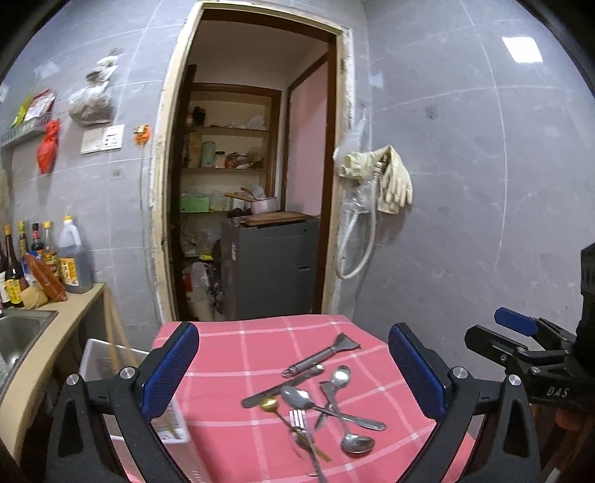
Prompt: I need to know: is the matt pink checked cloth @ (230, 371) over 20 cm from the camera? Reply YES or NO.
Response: YES

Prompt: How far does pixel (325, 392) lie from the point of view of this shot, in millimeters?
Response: 318 mm

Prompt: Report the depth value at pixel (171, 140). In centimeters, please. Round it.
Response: 67 cm

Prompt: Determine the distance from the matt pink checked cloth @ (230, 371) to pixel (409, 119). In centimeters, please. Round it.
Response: 94 cm

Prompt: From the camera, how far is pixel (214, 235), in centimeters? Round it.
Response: 191 cm

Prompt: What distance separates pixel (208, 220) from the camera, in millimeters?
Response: 1879 mm

